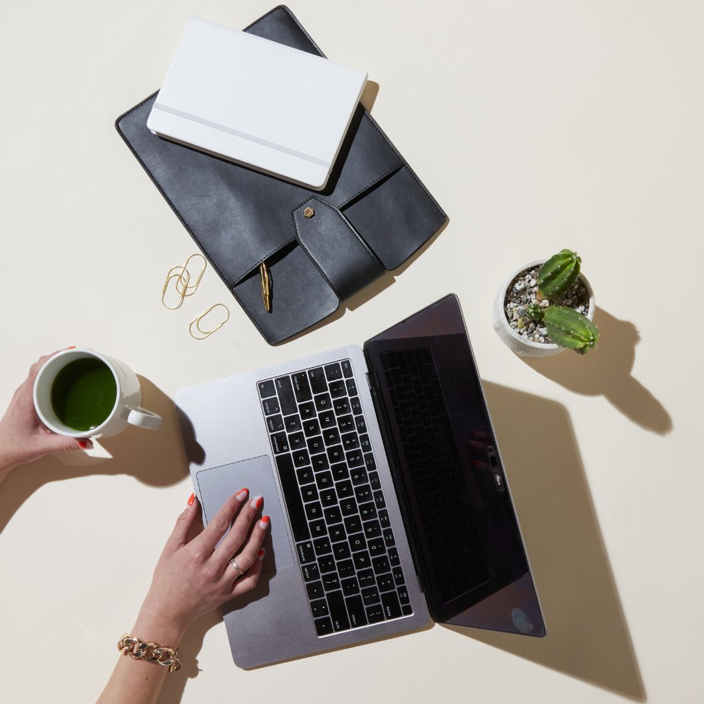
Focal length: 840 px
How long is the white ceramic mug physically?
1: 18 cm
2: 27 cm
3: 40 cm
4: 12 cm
4
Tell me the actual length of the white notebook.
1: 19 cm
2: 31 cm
1
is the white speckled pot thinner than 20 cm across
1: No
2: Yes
2
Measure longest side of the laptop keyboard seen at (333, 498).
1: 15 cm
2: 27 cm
2
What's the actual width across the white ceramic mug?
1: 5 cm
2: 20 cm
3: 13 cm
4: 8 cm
4
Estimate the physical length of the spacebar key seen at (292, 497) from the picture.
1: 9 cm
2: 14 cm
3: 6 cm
1
